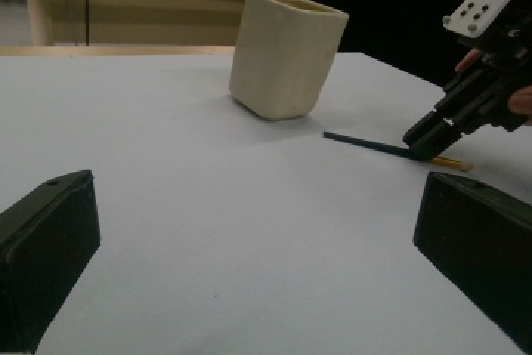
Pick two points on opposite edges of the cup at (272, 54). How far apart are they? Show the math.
True size: about 9.6 cm
Edges: (237, 42), (326, 72)
Size in pixels = sqrt((326 - 237)^2 + (72 - 42)^2) = 94 px
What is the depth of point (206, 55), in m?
0.478
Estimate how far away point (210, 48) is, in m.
0.591
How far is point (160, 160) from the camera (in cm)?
24.7
